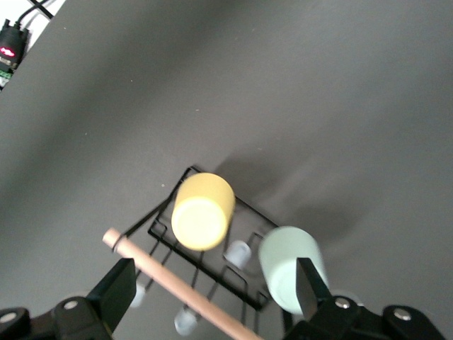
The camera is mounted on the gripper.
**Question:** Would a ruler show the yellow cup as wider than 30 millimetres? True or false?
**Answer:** true

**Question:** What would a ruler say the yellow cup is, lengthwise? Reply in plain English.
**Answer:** The estimated length of the yellow cup is 89 millimetres.

